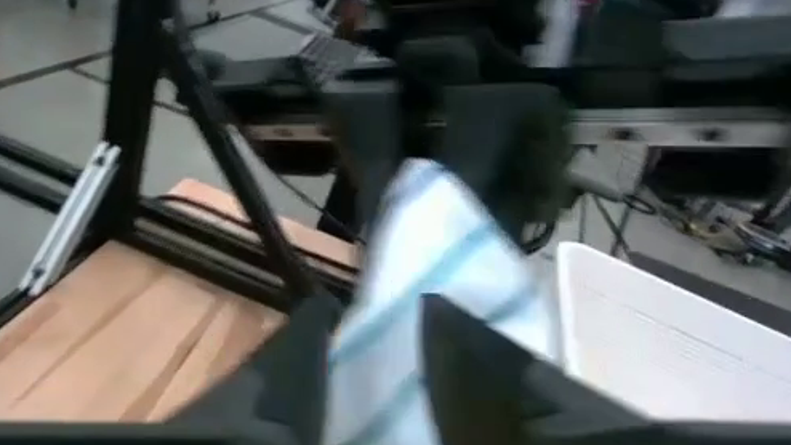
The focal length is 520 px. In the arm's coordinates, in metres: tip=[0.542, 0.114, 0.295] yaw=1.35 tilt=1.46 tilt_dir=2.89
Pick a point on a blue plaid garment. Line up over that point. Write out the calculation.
Blue plaid garment: at (441, 250)
Where the gripper would land: (341, 386)
Gap right in the picture ≈ 0.016 m
Gap up in the picture ≈ 0.023 m
Picture right, in the arm's axes = (cos(yaw), sin(yaw)) = (cos(1.35), sin(1.35)) = (0.219, 0.976)
Picture up, in the arm's axes = (-sin(yaw), cos(yaw)) = (-0.976, 0.219)
Move = gap right * picture right + gap up * picture up = 0.016 * (0.219, 0.976) + 0.023 * (-0.976, 0.219) = (-0.019, 0.021) m
Target = tip + move = (0.542, 0.114) + (-0.019, 0.021) = (0.523, 0.135) m
Distance to move = sqrt((-0.019)^2 + 0.021^2) = 0.028 m
Already lined up (within 0.02 m)? 0.028 >= 0.02, so no
